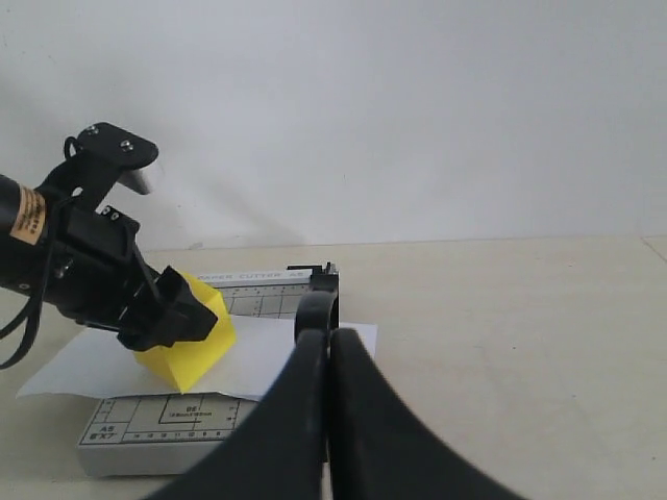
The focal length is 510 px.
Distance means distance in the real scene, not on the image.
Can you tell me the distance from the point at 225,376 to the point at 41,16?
46.5 centimetres

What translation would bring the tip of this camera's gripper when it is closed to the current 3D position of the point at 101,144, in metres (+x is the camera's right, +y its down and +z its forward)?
(-0.145, -0.083, 0.211)

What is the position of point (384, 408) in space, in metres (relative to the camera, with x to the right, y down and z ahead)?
(0.009, 0.030, 0.083)

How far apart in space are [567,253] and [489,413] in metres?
0.303

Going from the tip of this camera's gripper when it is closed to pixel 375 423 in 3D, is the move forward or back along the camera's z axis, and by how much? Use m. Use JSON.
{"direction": "back", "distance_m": 0.042}

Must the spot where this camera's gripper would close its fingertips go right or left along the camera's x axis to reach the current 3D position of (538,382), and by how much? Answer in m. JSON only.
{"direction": "right", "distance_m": 0.188}

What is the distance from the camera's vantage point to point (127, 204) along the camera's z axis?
705 mm

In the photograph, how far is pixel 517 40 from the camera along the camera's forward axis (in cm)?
58.0

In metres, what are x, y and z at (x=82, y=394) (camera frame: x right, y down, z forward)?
(-0.203, 0.144, 0.431)

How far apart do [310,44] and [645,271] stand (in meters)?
0.475

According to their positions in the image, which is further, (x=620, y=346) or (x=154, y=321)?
(x=620, y=346)

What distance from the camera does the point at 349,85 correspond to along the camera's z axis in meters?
0.613

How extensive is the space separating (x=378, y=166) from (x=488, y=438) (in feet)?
1.151

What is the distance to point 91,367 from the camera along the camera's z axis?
46.0 centimetres

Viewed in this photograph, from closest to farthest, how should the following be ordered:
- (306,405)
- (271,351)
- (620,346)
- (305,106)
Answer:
(306,405)
(271,351)
(620,346)
(305,106)

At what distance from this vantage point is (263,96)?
2.048 feet

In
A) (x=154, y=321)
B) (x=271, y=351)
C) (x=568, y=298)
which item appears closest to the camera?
(x=154, y=321)

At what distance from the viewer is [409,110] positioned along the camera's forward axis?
0.624 metres

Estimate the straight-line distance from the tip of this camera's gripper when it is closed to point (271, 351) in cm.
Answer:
35.7

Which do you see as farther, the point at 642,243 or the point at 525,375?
the point at 642,243

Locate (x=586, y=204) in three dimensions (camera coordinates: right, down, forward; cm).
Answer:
(33.4, -2.1, 67.2)

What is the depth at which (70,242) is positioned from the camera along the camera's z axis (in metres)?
0.304

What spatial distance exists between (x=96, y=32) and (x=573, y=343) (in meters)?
0.616

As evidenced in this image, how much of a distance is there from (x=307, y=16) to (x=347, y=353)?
0.540 meters

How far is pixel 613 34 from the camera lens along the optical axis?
573 millimetres

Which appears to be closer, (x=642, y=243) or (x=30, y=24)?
(x=30, y=24)

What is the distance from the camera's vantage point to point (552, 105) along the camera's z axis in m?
0.614
